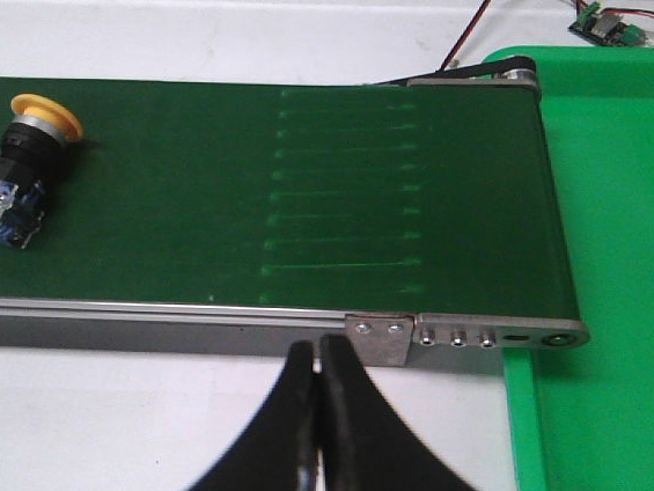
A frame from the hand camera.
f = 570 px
> Which one is deeper in the image, pixel <305, 8> or pixel <475, 278>?
Pixel <305, 8>.
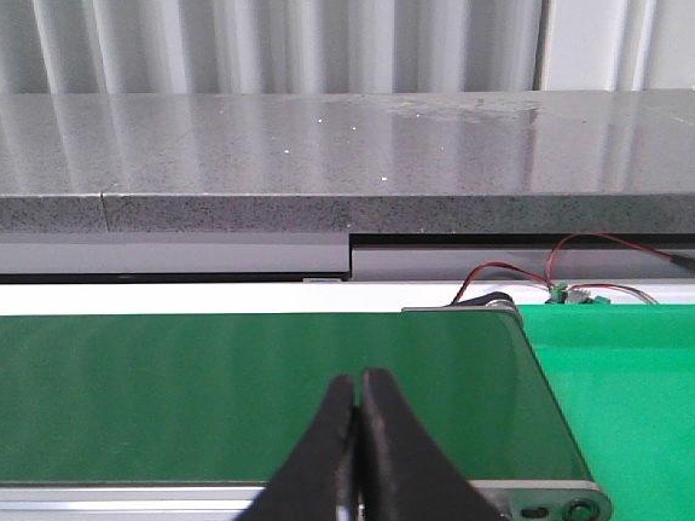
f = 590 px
> Which one is deeper in the image, pixel <273, 177> or pixel <470, 443>?
Pixel <273, 177>.
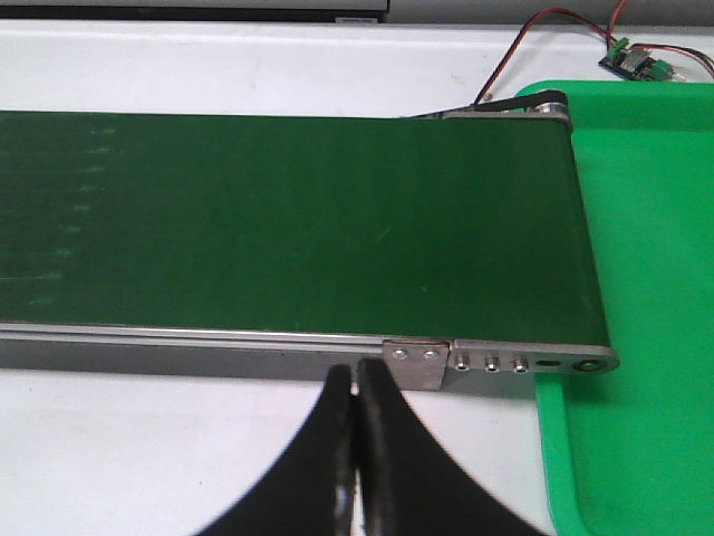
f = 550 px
> Which one is deeper in the image, pixel <384, 91> or pixel <528, 383>?
Pixel <384, 91>.
